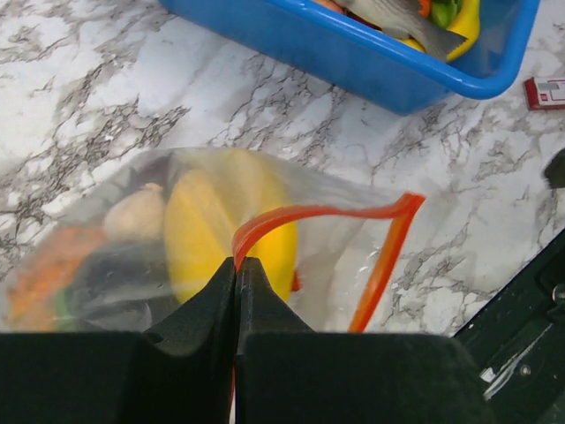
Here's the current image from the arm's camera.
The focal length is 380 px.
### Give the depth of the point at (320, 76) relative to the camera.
~0.443 metres

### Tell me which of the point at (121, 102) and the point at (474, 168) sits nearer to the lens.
the point at (121, 102)

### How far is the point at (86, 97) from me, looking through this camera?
~0.398 metres

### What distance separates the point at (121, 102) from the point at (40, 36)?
~0.116 metres

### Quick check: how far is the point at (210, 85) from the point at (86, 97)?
~0.134 metres

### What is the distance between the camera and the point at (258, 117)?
~0.431 metres

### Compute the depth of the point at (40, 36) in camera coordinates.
~0.400 metres

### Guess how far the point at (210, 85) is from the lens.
~0.426 metres

